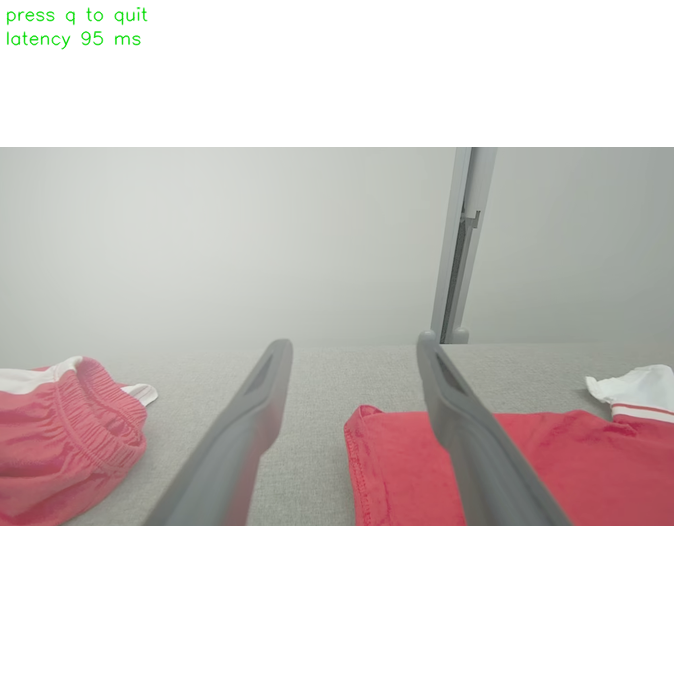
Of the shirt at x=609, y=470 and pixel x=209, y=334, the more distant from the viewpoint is pixel x=209, y=334.
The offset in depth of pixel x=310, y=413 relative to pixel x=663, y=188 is -30 centimetres.
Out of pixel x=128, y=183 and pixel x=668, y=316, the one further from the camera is pixel x=668, y=316.
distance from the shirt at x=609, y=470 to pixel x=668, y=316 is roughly 84 centimetres
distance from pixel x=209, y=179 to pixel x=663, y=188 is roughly 92 centimetres
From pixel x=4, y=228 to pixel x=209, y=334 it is 40 centimetres.
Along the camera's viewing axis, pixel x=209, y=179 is 59 centimetres out.
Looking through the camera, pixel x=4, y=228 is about 61 centimetres away.
